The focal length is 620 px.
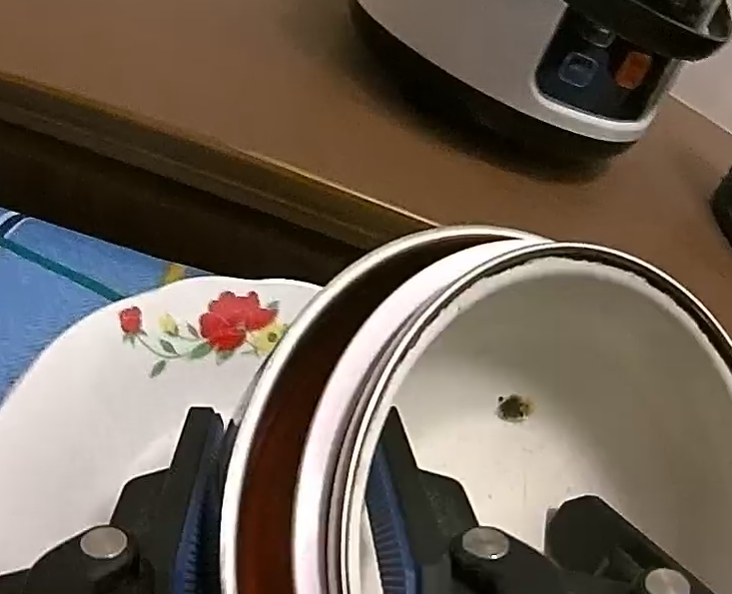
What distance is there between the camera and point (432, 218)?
0.270 metres

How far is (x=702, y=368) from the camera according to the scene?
0.412 ft

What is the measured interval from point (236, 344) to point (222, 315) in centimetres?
1.1

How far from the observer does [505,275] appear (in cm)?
11.3

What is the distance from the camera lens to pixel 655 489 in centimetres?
14.0

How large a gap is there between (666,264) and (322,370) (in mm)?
304

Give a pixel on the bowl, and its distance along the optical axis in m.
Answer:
(541, 379), 0.147 m

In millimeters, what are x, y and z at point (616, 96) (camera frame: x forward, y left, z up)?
(295, -136, 103)

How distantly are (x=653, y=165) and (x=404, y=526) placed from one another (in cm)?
42.2

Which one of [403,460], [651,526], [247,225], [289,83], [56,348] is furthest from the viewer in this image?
[289,83]

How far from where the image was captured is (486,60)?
0.281 metres

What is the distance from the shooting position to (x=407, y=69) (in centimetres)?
30.9

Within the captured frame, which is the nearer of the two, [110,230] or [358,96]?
[110,230]

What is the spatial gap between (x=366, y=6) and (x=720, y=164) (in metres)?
0.398

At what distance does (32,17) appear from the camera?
10.55 inches

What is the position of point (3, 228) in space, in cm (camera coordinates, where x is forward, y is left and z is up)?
(22.9, 15.5, 2.9)

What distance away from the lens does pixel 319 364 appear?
0.307 ft

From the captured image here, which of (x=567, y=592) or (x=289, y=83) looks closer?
(x=567, y=592)
